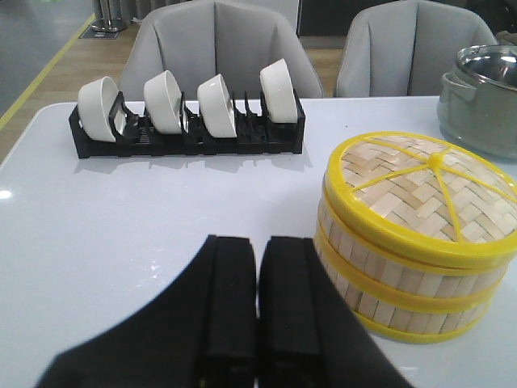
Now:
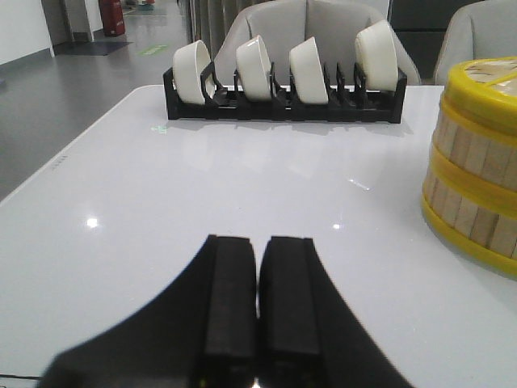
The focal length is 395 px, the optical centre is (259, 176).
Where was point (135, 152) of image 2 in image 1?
[47, 210]
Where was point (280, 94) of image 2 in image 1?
[192, 123]
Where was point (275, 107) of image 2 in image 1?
[186, 144]
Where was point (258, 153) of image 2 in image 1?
[172, 201]
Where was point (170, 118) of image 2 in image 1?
[80, 157]
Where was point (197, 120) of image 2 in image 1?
[109, 158]
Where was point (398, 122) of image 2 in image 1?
[300, 152]
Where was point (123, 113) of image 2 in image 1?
[29, 151]
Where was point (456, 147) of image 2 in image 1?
[332, 234]
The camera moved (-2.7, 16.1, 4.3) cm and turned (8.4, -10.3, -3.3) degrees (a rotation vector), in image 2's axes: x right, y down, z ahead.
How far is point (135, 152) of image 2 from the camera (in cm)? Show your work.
Same point in image 1: (47, 210)
Lens distortion: small
Without the rotation = (47, 210) rotated by (-8.4, 10.3, 3.3) degrees = (125, 255)
Parallax in y = 255 - 152 = 103 px
Pixels from centre = 255 - 176 = 79 px
Depth = (focal length * move down - pixels from centre * move ahead) / parallax = (395 * 16.1 - 79 * 4.3) / 103 = (6359.5 - 339.7) / 103 = 6019.8 / 103 = 58.4 cm
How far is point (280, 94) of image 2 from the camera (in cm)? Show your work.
Same point in image 1: (192, 123)
Lens distortion: small
Without the rotation = (192, 123) rotated by (-8.4, 10.3, 3.3) degrees = (265, 180)
Parallax in y = 180 - 94 = 86 px
Pixels from centre = 180 - 176 = 4 px
Depth = (focal length * move down - pixels from centre * move ahead) / parallax = (395 * 16.1 - 4 * 4.3) / 86 = (6359.5 - 17.2) / 86 = 6342.3 / 86 = 73.7 cm
